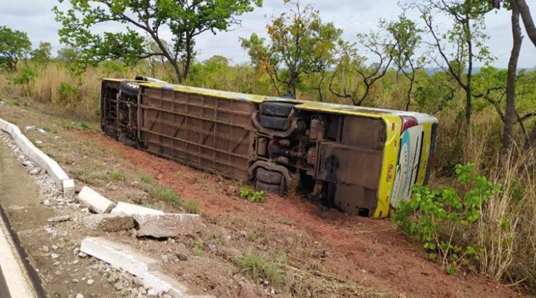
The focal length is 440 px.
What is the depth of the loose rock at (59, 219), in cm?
487.5
